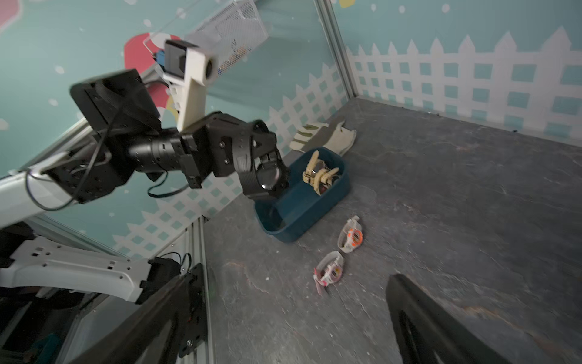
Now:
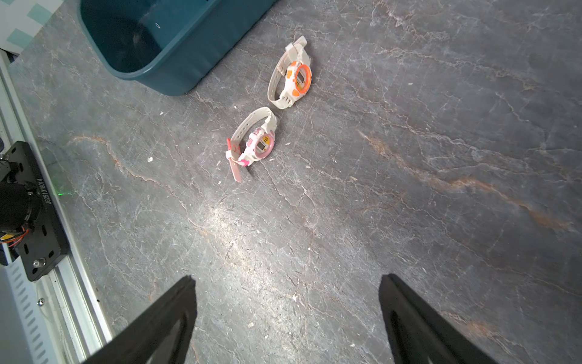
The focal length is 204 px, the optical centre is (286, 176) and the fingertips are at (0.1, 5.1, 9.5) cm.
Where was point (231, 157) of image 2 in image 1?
[316, 278]
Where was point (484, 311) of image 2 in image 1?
out of view
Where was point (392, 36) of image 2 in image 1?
[407, 215]
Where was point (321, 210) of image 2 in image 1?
[374, 322]
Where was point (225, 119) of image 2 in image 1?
[313, 257]
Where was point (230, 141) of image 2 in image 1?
[316, 269]
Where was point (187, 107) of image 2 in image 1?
[291, 249]
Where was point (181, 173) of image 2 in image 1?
[284, 288]
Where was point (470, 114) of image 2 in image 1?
[466, 262]
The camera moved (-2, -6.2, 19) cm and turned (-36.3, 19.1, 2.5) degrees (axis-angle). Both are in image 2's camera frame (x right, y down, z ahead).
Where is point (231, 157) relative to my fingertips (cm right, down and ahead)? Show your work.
Same point in image 1: (316, 278)
Lens distortion: small, but non-square pixels can throw off triangulation
Depth ≈ 21.4 cm
Right of the camera = (x − centre x) × depth / focal length = (231 − 286) × 21.4 / 204 = -5.8 cm
Down from the camera = (y − centre y) × depth / focal length = (157 − 176) × 21.4 / 204 = -2.0 cm
Offset = (right, down, depth) − fingertips = (-5.8, -2.0, 21.4) − (0.1, 5.1, 9.5) = (-5.9, -7.1, 11.9) cm
If I closed now, would that point be between the fingertips? no
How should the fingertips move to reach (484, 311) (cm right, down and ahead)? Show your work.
Same point in image 1: out of view, so can't triangulate
Depth ≈ 17.0 cm
Right of the camera ≈ 16.5 cm
Down from the camera ≈ 10.6 cm
Offset = (right, down, depth) − fingertips = (16.5, 10.6, 17.0) − (0.1, 5.1, 9.5) = (16.4, 5.5, 7.5) cm
If I closed now, would that point be between the fingertips? no
